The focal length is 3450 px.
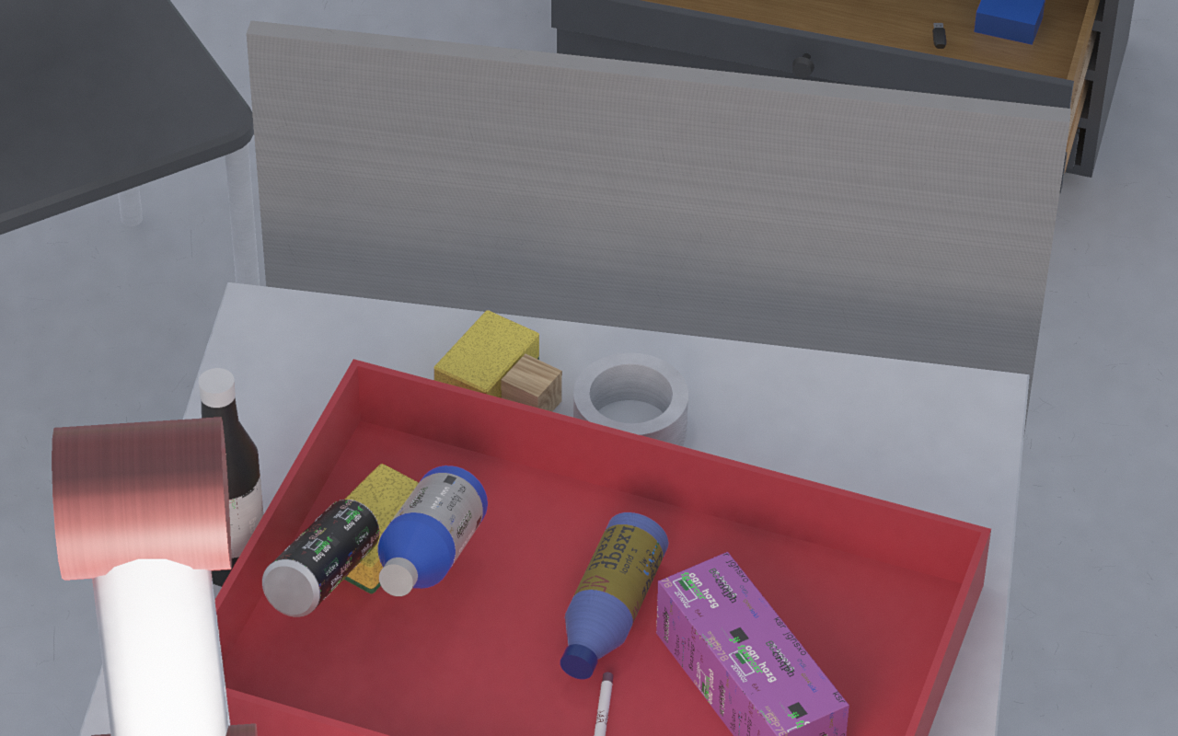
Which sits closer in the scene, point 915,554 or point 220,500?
point 220,500

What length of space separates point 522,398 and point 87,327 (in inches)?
51.71

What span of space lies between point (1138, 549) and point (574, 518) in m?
1.207

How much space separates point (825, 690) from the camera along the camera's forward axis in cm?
287.3

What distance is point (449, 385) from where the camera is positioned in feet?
10.222

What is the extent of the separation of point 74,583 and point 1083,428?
1242 millimetres

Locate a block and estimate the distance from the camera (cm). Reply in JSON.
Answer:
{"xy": [533, 384], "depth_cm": 316.6}

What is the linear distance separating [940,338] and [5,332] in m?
1.397

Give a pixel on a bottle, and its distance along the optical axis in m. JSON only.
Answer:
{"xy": [431, 530], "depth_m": 2.926}

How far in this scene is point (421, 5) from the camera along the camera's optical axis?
4.802 metres

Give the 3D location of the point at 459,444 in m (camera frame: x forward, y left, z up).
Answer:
(3.158, 0.118, -0.070)

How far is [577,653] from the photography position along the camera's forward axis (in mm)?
2934

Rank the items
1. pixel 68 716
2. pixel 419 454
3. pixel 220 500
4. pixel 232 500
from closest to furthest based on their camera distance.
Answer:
pixel 220 500 → pixel 232 500 → pixel 419 454 → pixel 68 716

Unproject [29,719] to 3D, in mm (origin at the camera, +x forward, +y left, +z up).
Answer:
(3906, 633, -399)

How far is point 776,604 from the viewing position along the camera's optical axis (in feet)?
9.946

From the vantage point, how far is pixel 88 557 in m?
2.152

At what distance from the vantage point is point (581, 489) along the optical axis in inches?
123.05

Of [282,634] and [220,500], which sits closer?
[220,500]

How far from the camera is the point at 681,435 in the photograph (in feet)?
10.345
